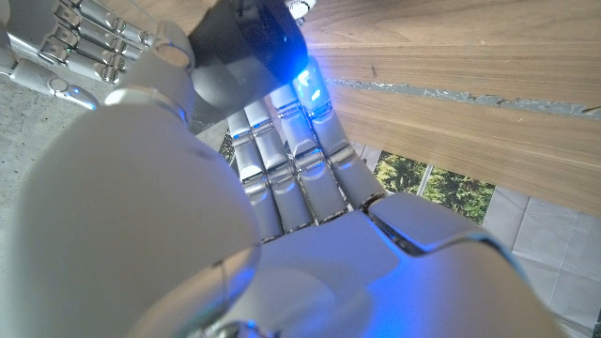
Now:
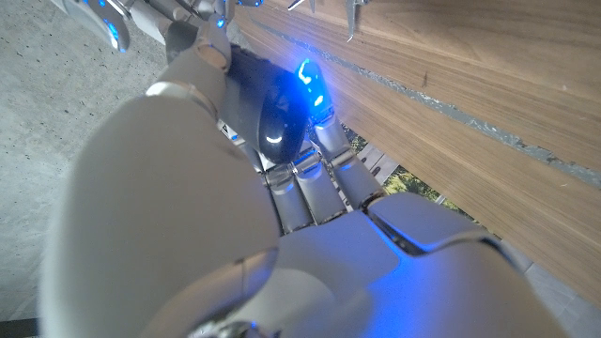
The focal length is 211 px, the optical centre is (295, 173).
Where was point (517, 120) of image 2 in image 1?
[460, 79]
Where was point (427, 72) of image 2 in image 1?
[373, 64]
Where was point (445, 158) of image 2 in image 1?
[418, 130]
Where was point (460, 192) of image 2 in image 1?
[443, 156]
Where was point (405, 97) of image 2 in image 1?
[363, 90]
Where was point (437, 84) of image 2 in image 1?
[384, 71]
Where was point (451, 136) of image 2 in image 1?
[414, 110]
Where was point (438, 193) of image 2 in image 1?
[425, 164]
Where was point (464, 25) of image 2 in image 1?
[386, 18]
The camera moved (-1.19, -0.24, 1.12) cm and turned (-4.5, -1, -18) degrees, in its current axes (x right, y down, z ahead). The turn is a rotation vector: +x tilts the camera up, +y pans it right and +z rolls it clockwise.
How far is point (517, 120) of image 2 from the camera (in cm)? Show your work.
In image 1: (460, 79)
Lens distortion: small, but non-square pixels can throw off triangulation
Depth by eye ≈ 19.8 cm
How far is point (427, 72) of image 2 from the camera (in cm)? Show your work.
In image 1: (373, 64)
Lens distortion: small, but non-square pixels can throw off triangulation
Depth by eye ≈ 24.1 cm
